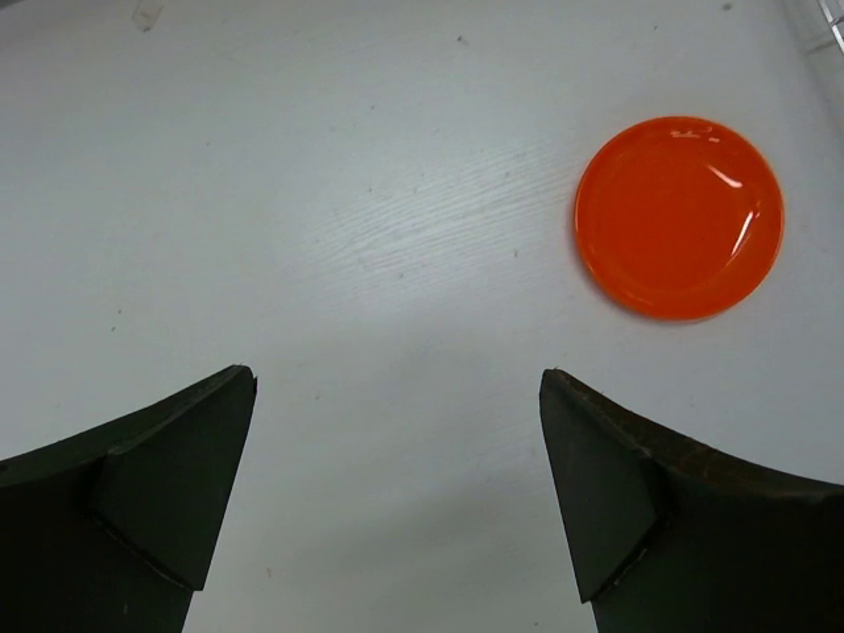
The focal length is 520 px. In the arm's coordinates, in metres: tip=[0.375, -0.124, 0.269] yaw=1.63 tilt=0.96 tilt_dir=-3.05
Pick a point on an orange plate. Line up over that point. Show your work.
Orange plate: pixel (678, 205)
Going straight down, the gripper lands at: (420, 368)
Gap right in the picture ≈ 0.195 m
Gap up in the picture ≈ 0.125 m
Picture right, in the arm's axes = (cos(yaw), sin(yaw)) = (cos(1.63), sin(1.63)) = (-0.059, 0.998)
Picture up, in the arm's axes = (-sin(yaw), cos(yaw)) = (-0.998, -0.059)
Move = gap right × picture right + gap up × picture up = 0.195 × (-0.059, 0.998) + 0.125 × (-0.998, -0.059) = (-0.136, 0.187) m
New position = tip + move = (0.375, -0.124) + (-0.136, 0.187) = (0.239, 0.063) m
Length of the move = √((-0.136)² + 0.187²) = 0.231 m
Lined up before moving (within 0.02 m)? 0.231 ≥ 0.02, so no
